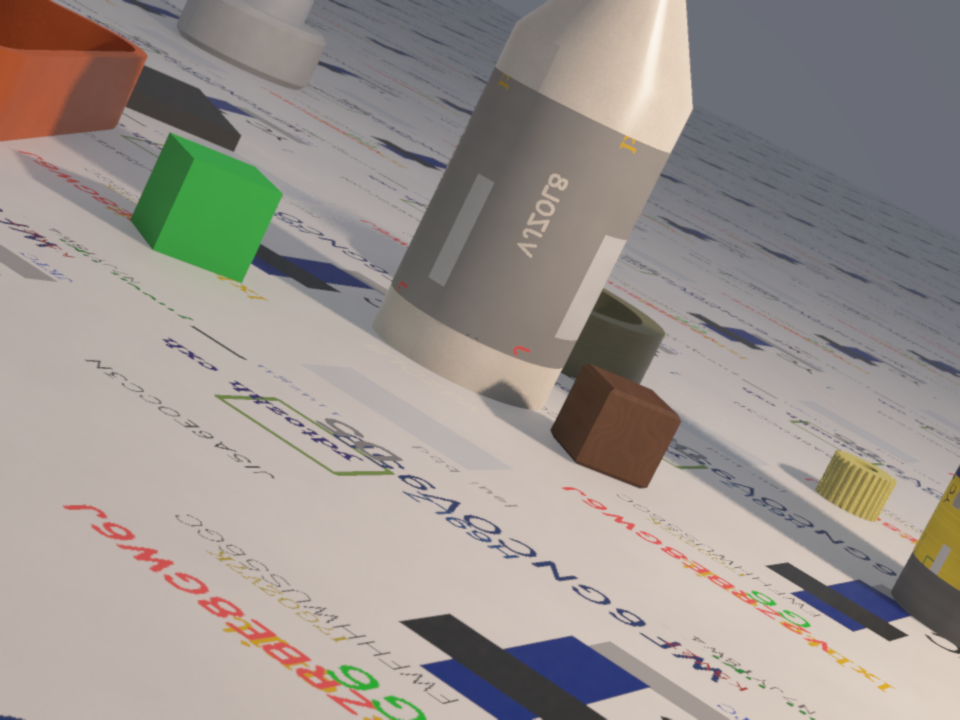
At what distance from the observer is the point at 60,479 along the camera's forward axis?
1.273 feet

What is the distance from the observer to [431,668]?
38.5 centimetres

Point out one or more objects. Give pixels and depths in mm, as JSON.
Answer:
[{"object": "cube", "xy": [205, 208], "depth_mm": 618}]

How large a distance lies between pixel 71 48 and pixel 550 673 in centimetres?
47.3

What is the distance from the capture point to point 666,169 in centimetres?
217.9

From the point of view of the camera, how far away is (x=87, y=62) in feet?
2.343

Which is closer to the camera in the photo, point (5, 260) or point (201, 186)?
point (5, 260)

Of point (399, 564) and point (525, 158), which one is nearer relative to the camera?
point (399, 564)

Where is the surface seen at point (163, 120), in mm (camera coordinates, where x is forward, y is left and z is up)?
(862, 133, 101)

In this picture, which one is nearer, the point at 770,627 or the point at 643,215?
the point at 770,627

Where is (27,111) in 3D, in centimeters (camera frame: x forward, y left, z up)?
(67.6, 14.9, 8.2)

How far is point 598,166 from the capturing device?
0.626 meters

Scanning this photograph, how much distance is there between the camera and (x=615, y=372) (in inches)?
29.63

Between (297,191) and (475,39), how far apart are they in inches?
85.61

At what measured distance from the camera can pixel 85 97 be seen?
2.402ft

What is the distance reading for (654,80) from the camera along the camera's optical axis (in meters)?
0.625

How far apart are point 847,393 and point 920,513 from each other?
0.861ft

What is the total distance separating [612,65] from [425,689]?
29.3 cm
